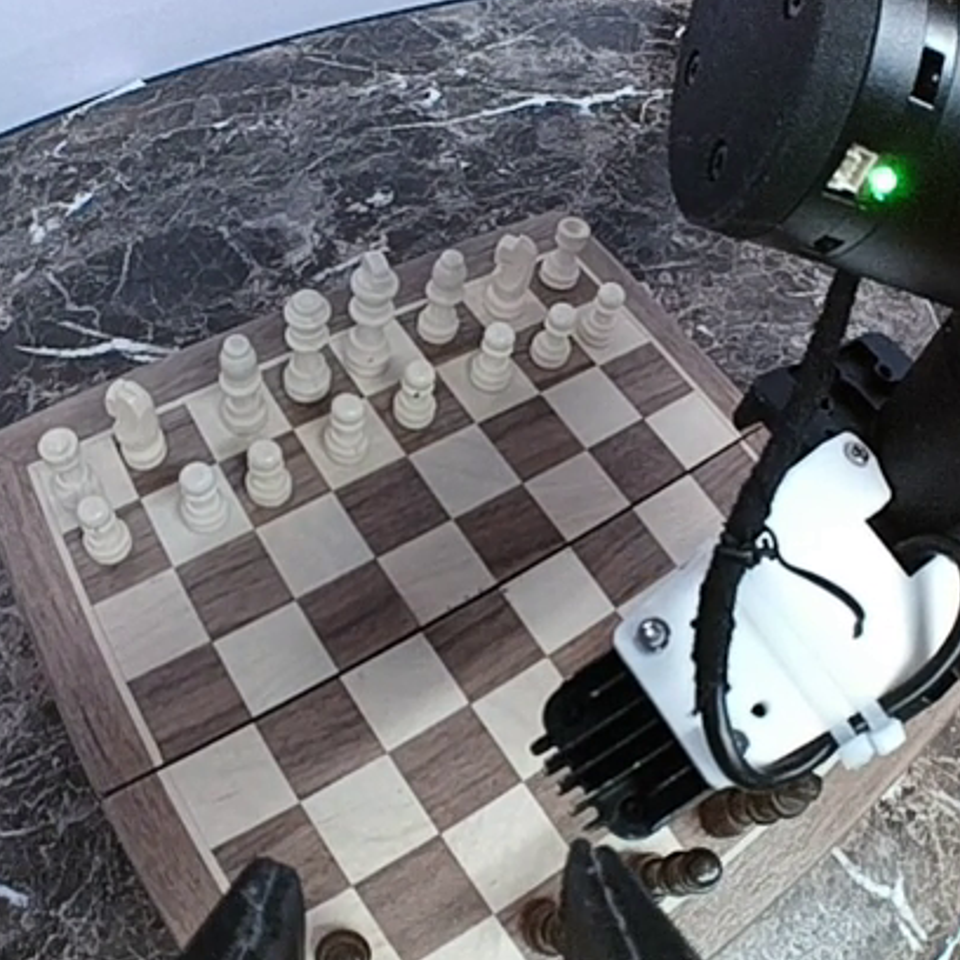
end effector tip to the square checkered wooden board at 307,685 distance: 16cm
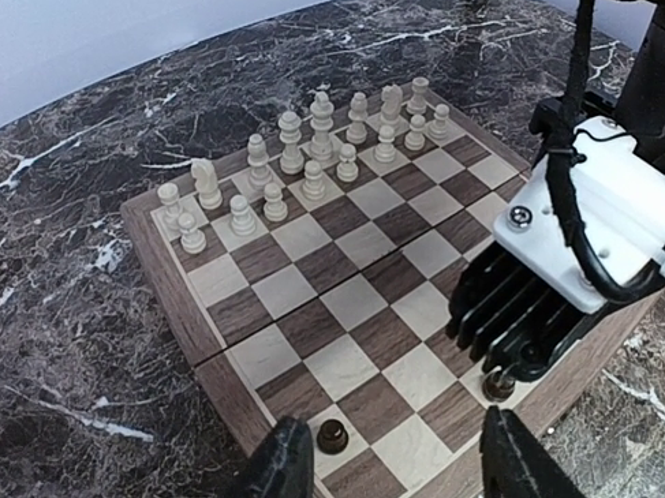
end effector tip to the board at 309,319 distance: 17cm
